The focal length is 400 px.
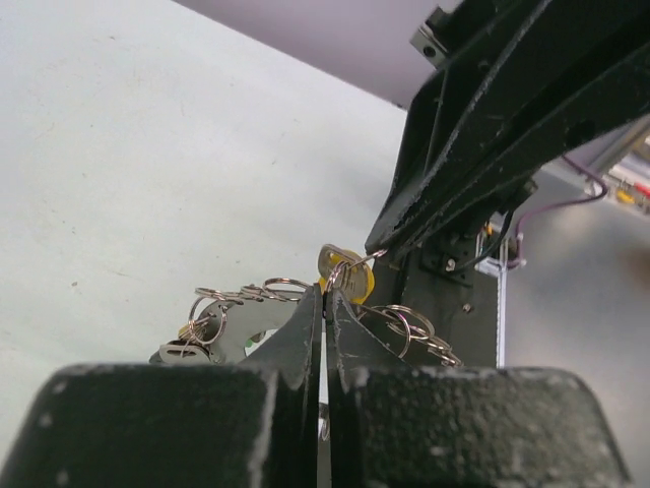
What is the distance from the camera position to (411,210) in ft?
0.477

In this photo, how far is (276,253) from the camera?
0.427 meters

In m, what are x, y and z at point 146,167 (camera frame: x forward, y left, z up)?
(0.445, 0.205, 0.090)

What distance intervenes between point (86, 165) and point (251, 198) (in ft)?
0.581

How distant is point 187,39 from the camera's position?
2.040 ft

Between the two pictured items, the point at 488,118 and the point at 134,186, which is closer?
the point at 488,118

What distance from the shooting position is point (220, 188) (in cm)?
45.8

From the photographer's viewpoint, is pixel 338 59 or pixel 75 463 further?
pixel 338 59

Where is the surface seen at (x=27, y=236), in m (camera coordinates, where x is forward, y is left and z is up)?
(0.357, 0.273, 0.010)

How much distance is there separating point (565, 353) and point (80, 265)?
20.80 inches

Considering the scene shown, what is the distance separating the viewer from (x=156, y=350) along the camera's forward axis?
0.332 m

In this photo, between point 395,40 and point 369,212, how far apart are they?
0.366 m

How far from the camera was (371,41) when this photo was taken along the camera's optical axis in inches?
27.43

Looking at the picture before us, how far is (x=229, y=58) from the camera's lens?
62.4 centimetres

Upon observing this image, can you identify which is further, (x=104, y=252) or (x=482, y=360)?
(x=482, y=360)

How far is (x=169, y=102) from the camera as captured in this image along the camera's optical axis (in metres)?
0.521

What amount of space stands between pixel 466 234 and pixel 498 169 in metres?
0.400
